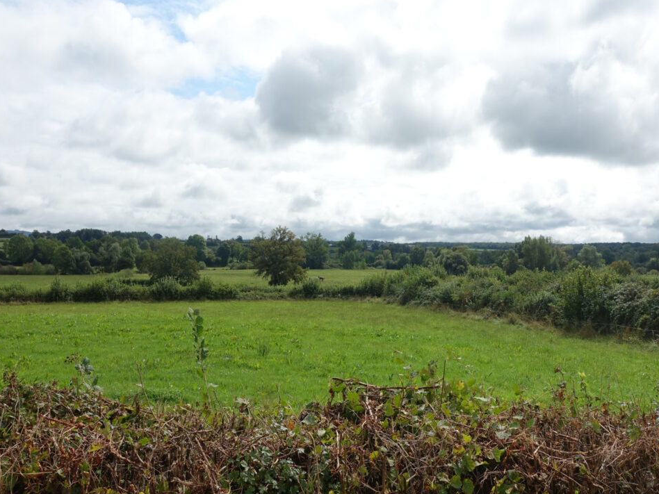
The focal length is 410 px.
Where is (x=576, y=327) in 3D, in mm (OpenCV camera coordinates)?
(11256, 3683, 18738)

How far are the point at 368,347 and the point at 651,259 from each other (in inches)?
1678

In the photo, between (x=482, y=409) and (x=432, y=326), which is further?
(x=432, y=326)

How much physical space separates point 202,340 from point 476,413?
1.74 m

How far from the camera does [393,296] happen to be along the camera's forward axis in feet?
107

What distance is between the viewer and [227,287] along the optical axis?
121 ft

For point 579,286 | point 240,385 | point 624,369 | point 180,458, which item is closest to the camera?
point 180,458

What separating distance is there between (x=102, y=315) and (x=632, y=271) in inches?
1164

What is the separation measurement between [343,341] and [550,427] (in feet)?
44.0

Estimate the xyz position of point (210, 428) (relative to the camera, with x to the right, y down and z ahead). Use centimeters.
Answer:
(-64, 97, 222)

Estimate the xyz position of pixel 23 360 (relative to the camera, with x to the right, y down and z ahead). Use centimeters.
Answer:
(-277, 103, 374)

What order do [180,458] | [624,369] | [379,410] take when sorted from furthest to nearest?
[624,369] > [379,410] > [180,458]

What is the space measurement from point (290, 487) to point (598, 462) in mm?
1553

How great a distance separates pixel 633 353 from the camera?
14499mm

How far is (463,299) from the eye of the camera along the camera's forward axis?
25570 millimetres

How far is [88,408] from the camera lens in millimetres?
2550

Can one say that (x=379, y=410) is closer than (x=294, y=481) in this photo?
No

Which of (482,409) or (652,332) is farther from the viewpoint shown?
(652,332)

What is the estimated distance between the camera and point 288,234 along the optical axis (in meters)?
45.3

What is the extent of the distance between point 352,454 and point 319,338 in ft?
46.8

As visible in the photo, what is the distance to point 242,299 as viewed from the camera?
35.8 meters

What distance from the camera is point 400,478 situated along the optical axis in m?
1.91

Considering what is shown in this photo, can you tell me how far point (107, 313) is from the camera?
935 inches
